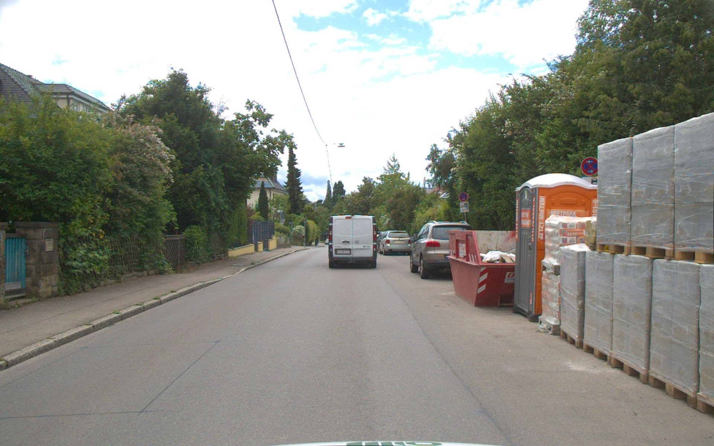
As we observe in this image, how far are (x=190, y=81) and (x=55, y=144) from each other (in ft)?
45.0

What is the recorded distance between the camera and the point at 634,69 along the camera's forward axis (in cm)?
1307

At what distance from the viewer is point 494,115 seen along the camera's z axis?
69.5ft

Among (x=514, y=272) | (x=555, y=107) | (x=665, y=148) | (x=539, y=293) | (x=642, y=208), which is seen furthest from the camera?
(x=555, y=107)

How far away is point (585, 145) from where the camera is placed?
15078 mm

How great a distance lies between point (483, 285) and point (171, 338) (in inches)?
228

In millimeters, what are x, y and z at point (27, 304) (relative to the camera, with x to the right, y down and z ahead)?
(-6011, 1457, 10757)

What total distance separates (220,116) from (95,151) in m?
13.4

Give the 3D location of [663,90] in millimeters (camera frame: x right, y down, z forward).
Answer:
(6545, -2673, 13082)

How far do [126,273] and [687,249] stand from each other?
549 inches

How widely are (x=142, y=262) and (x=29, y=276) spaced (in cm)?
610

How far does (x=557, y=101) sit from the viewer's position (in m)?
16.2

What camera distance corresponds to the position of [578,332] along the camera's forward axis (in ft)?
26.0

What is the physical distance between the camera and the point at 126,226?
15.3m

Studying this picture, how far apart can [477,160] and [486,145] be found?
218cm

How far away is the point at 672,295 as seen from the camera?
18.8 feet

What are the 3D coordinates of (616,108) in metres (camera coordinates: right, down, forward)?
(5.50, -2.29, 13.02)

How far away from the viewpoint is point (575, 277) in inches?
317

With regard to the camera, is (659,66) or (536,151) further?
(536,151)

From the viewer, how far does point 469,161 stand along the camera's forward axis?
2523 centimetres

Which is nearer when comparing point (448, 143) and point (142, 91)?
point (142, 91)

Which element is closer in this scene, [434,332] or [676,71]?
[434,332]

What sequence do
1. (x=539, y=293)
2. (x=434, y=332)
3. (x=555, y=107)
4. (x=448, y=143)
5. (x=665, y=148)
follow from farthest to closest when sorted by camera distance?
(x=448, y=143) > (x=555, y=107) > (x=539, y=293) > (x=434, y=332) > (x=665, y=148)
